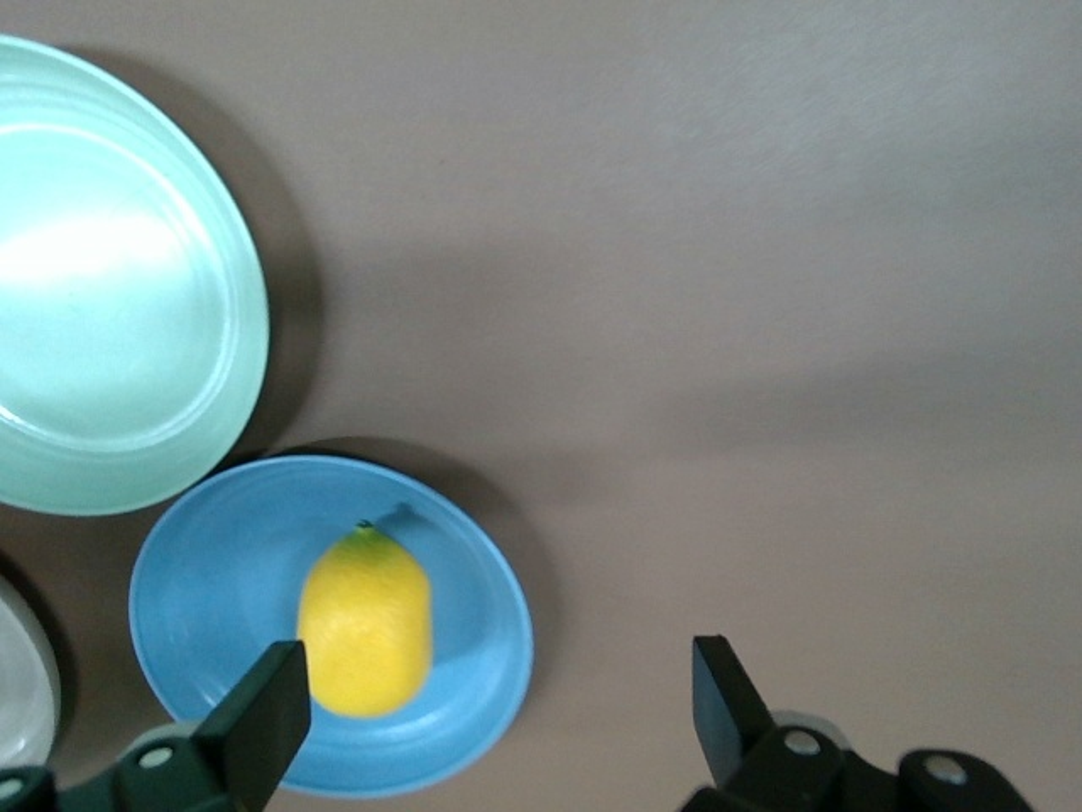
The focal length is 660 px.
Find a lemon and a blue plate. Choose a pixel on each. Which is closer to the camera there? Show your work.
Lemon: pixel (364, 625), depth ≈ 28.2 cm
Blue plate: pixel (203, 576), depth ≈ 32.5 cm
Depths: 28.2 < 32.5
Closer: lemon
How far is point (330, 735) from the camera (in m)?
0.357
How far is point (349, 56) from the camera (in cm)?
26.1
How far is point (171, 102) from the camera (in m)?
0.268
